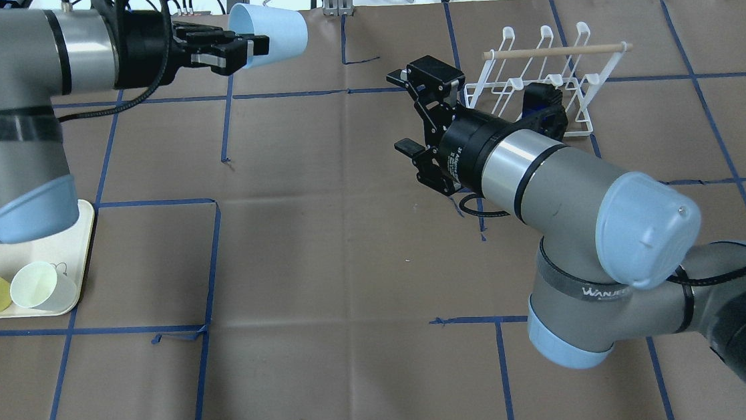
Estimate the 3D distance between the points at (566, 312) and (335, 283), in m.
0.466
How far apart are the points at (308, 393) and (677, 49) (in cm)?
101.8
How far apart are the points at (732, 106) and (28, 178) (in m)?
1.178
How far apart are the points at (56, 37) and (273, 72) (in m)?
0.641
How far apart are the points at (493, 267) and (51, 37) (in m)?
0.707
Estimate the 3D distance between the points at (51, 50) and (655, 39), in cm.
111.7
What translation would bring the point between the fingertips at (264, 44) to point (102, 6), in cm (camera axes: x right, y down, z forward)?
-13.0, 1.0, -13.5
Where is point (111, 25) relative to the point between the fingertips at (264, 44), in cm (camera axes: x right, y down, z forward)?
-11.8, 3.1, -14.3
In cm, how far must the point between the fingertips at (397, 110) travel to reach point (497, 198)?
19.9
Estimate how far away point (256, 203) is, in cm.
88.8
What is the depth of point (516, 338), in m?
0.764
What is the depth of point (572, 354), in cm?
41.6
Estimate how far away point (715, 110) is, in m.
0.916
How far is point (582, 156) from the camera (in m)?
0.370
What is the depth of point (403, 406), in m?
0.725
